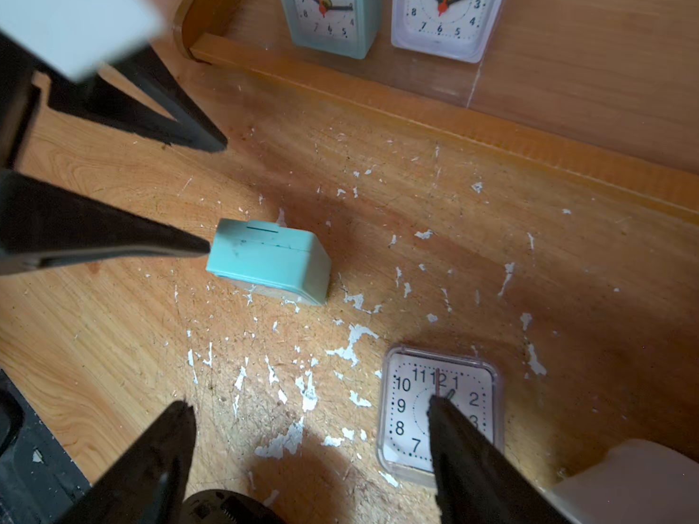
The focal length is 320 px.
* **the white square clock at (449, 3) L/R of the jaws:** Right
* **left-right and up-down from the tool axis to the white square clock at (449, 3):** 3.1 in right, 4.7 in up
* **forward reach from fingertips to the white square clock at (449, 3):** 6.3 in
